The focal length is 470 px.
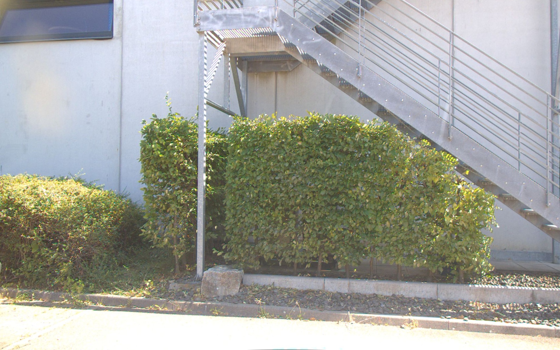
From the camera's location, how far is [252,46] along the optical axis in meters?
6.83

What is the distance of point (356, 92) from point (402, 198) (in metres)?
1.80

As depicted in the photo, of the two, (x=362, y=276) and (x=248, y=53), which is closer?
(x=362, y=276)

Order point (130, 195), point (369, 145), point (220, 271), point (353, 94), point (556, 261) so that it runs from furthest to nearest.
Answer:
point (130, 195) > point (556, 261) > point (353, 94) > point (220, 271) > point (369, 145)

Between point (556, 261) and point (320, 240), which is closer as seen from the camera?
point (320, 240)

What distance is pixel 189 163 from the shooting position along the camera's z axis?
5977 mm

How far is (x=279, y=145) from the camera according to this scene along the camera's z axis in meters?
5.60

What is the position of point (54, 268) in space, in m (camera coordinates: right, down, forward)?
(-2.94, 1.17, 6.02)

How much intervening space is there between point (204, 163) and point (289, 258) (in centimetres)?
155

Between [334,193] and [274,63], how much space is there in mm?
3266

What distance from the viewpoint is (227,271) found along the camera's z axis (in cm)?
574

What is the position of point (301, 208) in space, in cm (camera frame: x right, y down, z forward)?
(20, 41, 559)

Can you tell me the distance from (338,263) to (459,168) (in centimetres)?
197

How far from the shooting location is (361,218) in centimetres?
544

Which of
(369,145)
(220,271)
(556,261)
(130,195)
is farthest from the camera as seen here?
(130,195)

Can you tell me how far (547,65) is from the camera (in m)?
7.24

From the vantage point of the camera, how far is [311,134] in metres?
5.53

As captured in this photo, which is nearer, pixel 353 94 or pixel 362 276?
pixel 362 276

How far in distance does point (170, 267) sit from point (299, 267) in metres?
1.80

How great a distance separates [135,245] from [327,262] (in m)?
3.21

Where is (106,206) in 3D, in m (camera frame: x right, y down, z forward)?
(-2.41, 0.44, 6.35)

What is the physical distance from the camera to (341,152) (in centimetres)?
552

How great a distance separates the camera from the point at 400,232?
539 centimetres
